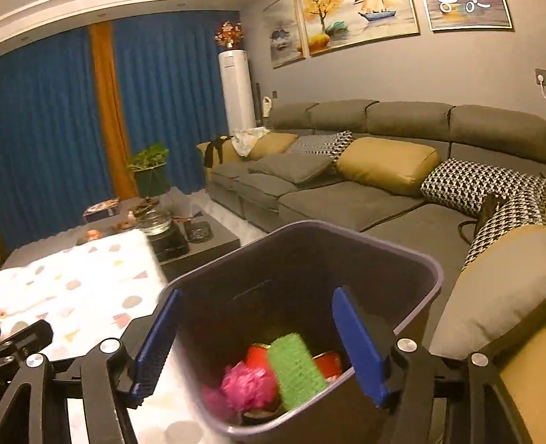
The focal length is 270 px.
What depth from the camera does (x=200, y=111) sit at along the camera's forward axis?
3126 millimetres

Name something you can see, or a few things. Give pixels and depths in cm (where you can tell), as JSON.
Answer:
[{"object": "green foam net", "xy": [295, 366]}, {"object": "dark coffee table", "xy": [217, 243], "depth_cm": 103.7}, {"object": "crumpled pink bag", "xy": [249, 386], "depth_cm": 25.4}, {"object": "dark purple bin", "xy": [430, 276], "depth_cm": 21.6}]

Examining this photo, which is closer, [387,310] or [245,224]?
[387,310]

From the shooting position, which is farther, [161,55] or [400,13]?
[161,55]

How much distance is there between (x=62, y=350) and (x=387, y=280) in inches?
15.82

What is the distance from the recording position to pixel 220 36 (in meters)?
2.783

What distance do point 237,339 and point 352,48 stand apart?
7.464 ft

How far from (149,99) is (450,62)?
9.918 ft

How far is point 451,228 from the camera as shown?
934mm

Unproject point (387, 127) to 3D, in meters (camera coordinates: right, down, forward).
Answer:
(0.770, -0.631, 1.638)

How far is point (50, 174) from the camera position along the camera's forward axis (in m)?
2.318

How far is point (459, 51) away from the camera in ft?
3.732

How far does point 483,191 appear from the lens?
0.907 metres

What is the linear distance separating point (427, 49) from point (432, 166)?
0.850m

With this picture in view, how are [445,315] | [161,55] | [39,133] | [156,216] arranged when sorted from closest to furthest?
[445,315] → [156,216] → [39,133] → [161,55]

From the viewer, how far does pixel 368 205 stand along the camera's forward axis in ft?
4.159

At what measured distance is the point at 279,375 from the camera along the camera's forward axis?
25.8 cm

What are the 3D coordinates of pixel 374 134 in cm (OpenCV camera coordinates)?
(72.3, -60.9, 176.4)
